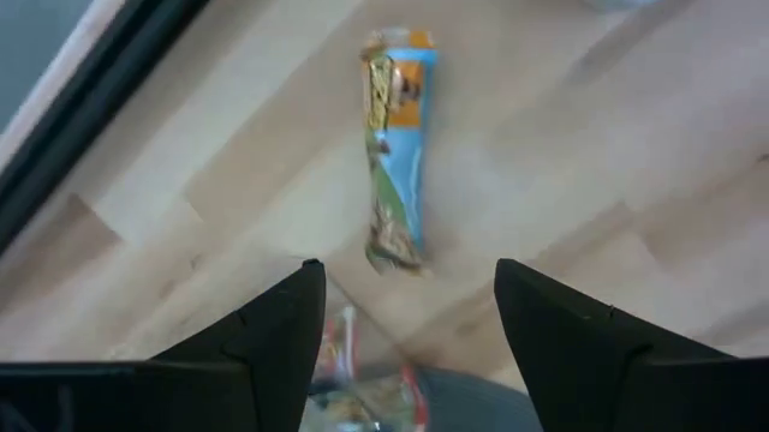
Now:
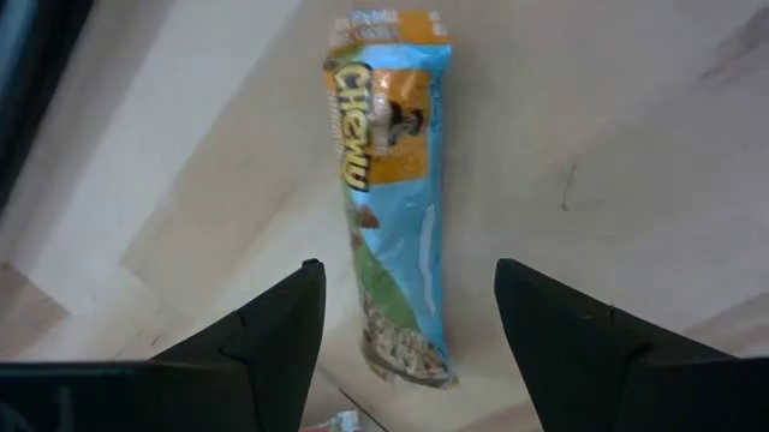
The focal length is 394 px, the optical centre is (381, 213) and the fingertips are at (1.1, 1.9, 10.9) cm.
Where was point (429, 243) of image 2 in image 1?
[416, 173]
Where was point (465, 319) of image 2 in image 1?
[435, 229]
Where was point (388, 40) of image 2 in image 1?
[402, 44]
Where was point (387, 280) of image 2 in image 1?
[392, 189]
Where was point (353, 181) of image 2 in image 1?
[376, 125]
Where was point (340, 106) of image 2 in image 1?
[371, 80]
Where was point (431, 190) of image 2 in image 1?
[420, 136]
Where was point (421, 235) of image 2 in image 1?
[412, 166]
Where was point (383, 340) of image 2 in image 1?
[386, 231]
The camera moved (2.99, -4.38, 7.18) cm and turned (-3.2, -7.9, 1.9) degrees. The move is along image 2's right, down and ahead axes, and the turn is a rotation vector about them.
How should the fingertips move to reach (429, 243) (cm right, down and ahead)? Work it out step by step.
In image 1: (416, 173)
Lens distortion: small
Corrected for the turn = (416, 173) rotated by (3.2, 7.9, -1.9) degrees = (470, 147)
Shift in y = 147 - 243 = -96 px
Pixels from centre = 147 - 213 = -66 px
Depth = (focal length * move down - pixels from centre * move ahead) / shift = (394 * (-4.38) - (-66) * 7.18) / (-96) = (-1725.72 - (-473.88)) / (-96) = -1251.84 / (-96) = 13.0 cm
Right of the camera = (x - centre x) * depth / focal length = (429 - 381) * 13.0 / 394 = 1.6 cm
Down from the camera = (y - centre y) * depth / focal length = (243 - 213) * 13.0 / 394 = 1.0 cm
From the fingertips = (right, down, depth) - fingertips = (1.6, 1.0, 13.0) - (1.1, 1.9, 10.9) = (0.5, -0.9, 2.1) cm
Between the fingers? no
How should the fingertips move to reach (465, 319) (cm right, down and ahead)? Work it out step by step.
In image 1: (435, 229)
Lens distortion: small
Corrected for the turn = (435, 229) rotated by (3.2, 7.9, -1.9) degrees = (492, 204)
Shift in y = 204 - 319 = -115 px
Pixels from centre = 204 - 213 = -9 px
Depth = (focal length * move down - pixels from centre * move ahead) / shift = (394 * (-4.38) - (-9) * 7.18) / (-115) = (-1725.72 - (-64.62)) / (-115) = -1661.1 / (-115) = 14.4 cm
Right of the camera = (x - centre x) * depth / focal length = (465 - 381) * 14.4 / 394 = 3.1 cm
Down from the camera = (y - centre y) * depth / focal length = (319 - 213) * 14.4 / 394 = 3.9 cm
From the fingertips = (right, down, depth) - fingertips = (3.1, 3.9, 14.4) - (1.1, 1.9, 10.9) = (2.0, 2.0, 3.5) cm
Between the fingers? no
